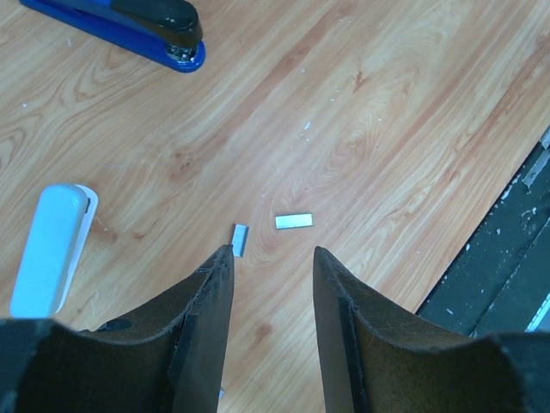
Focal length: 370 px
Find: distance between gripper tips and the stapler near [151, 26]. Use centimetres. Number only. 22.0
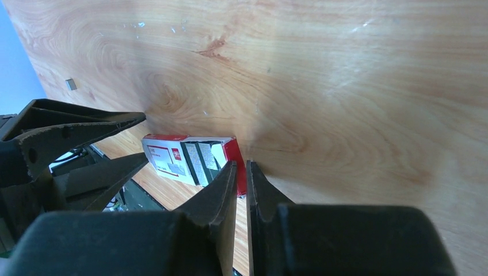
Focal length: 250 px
Find: distance between gripper tips and the white-and-red box near [165, 152]. Use centimetres. Number only. 7.2
